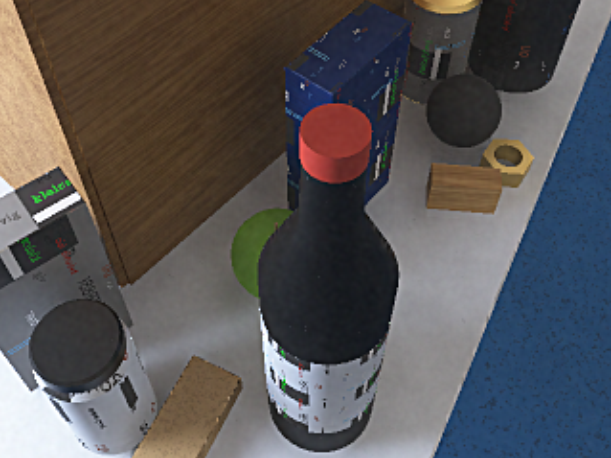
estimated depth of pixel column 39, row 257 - 0.457 metres.
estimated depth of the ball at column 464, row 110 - 0.638 metres.
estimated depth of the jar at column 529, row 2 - 0.630 metres.
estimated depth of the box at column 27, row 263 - 0.454 metres.
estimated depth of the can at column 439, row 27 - 0.632 metres.
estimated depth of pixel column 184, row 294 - 0.605 metres.
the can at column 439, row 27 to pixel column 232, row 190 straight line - 0.229 metres.
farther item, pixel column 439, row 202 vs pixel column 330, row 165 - Pixel column 439, row 202.
